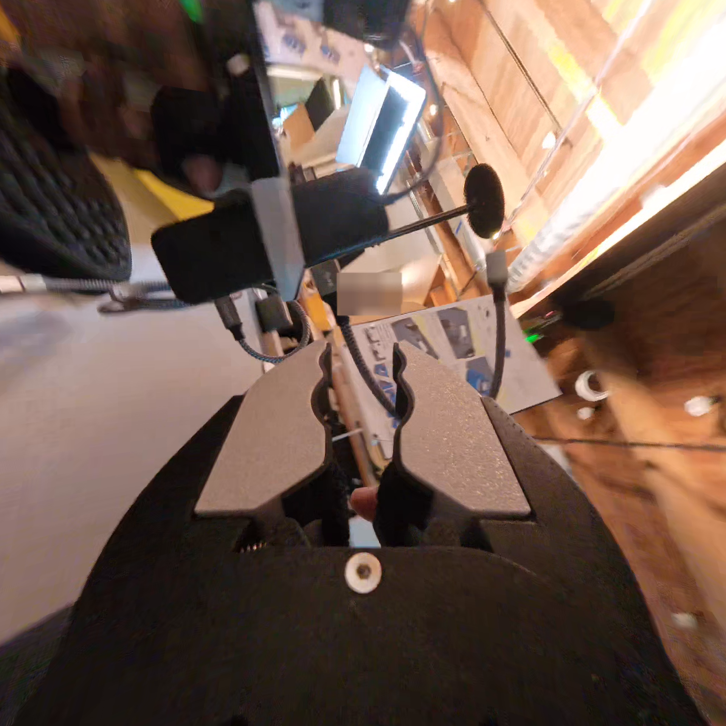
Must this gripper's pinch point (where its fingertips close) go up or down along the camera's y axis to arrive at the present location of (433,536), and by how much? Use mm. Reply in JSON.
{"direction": "down", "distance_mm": 41}

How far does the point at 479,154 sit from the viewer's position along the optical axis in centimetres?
356.5

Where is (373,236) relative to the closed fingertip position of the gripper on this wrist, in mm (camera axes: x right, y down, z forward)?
(6, -61, 23)

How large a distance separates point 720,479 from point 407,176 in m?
5.092

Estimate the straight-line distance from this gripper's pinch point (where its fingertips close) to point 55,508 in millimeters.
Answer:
169

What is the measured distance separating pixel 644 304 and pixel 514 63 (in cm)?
274.9

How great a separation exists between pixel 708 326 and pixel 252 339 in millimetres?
3247

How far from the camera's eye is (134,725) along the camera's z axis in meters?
0.036

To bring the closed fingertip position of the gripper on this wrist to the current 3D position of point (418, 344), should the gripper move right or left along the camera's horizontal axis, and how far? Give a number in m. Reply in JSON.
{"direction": "right", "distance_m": 0.123}

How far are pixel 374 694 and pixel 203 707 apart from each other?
0.021 meters

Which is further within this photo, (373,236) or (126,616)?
(373,236)

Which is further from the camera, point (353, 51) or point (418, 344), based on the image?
point (353, 51)

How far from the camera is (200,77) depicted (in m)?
0.118

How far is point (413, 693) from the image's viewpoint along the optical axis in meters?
0.039

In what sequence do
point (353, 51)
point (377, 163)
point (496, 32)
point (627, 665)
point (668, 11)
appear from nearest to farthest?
1. point (627, 665)
2. point (377, 163)
3. point (353, 51)
4. point (668, 11)
5. point (496, 32)

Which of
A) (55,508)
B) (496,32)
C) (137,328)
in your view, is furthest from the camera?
(496,32)

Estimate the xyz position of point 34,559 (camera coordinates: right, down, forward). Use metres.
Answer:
(-0.144, 0.086, 0.133)

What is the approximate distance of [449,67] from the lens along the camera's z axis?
148.23 inches

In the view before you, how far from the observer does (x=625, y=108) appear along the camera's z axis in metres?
2.042

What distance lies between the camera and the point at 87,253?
19.7 centimetres

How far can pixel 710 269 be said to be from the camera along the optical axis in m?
1.890

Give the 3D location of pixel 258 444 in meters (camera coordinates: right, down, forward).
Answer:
(-0.026, 0.021, 0.077)

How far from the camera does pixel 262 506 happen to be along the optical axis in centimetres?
6.4

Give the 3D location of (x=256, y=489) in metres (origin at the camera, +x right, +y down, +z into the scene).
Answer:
(-0.023, 0.028, 0.067)

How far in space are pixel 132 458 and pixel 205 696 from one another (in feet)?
0.706

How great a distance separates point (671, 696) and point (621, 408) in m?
3.717

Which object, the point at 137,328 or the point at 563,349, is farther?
the point at 563,349
